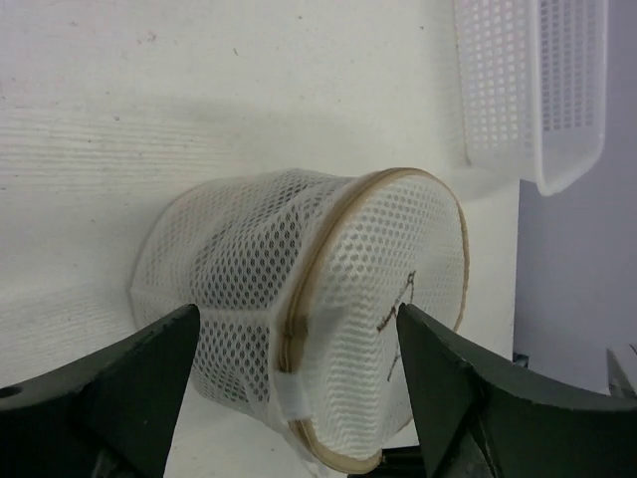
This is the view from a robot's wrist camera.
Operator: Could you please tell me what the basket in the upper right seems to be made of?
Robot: It seems to be made of plastic.
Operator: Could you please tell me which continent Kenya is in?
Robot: Kenya is in Africa.
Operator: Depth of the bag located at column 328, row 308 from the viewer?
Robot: About 15.4 centimetres
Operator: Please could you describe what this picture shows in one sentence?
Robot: A white mesh bag with a tan zipper lies on a white surface between two open black gripper fingers, with part of a white perforated basket at the upper right.
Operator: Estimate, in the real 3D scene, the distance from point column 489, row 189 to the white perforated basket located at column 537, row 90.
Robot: About 18.6 centimetres
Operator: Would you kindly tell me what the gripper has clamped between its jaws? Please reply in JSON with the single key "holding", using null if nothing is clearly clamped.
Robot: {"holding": null}
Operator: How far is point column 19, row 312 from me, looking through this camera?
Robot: About 21.2 centimetres
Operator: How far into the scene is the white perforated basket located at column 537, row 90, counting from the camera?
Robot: About 39.2 centimetres
